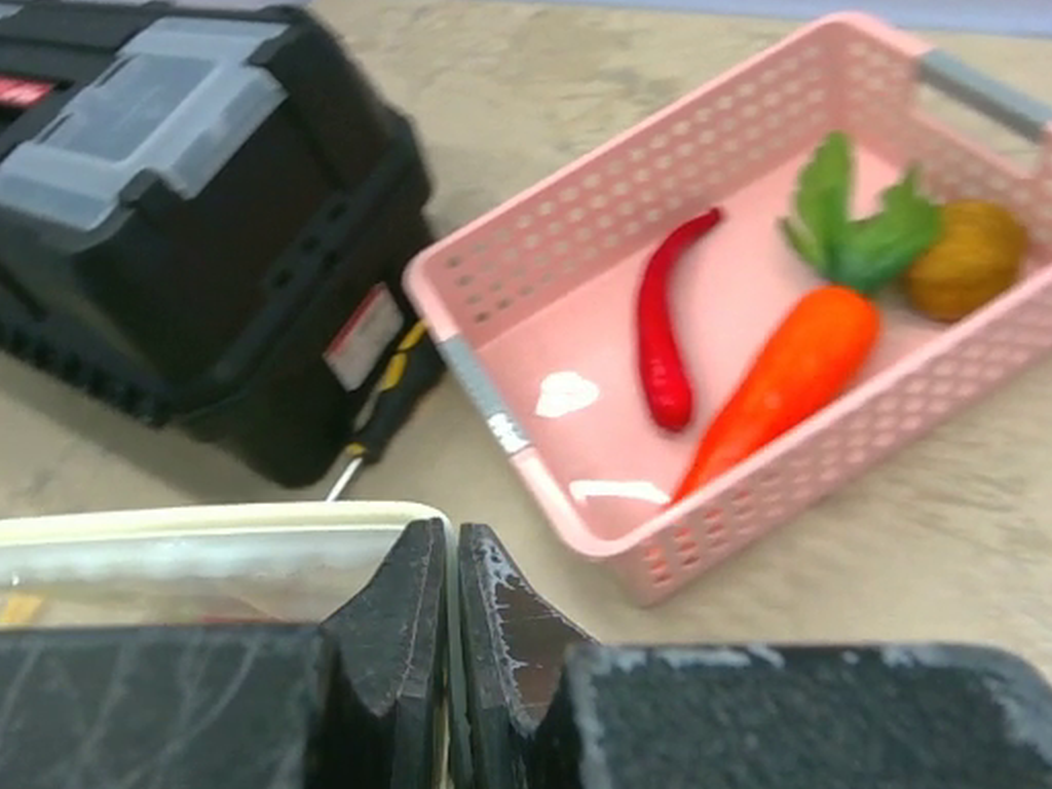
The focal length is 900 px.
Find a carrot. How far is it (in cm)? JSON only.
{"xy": [794, 372], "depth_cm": 41.9}
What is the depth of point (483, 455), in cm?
49.6
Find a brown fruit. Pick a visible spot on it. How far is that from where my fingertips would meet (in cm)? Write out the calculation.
Where the fingertips would meet: pixel (453, 541), depth ≈ 14.6 cm
Brown fruit: pixel (962, 255), depth ≈ 42.1 cm
Forward = object depth - fingertip depth = 42.1 - 14.6 = 27.5 cm
Right of the fingertips ≈ 23.7 cm
Down from the fingertips ≈ -6.7 cm
Total distance = √(forward² + right² + down²) = √(27.5² + 23.7² + (-6.7)²) = 36.9 cm
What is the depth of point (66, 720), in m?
0.032
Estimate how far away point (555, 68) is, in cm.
69.9
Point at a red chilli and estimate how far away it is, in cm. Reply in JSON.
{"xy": [664, 321], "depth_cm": 47.4}
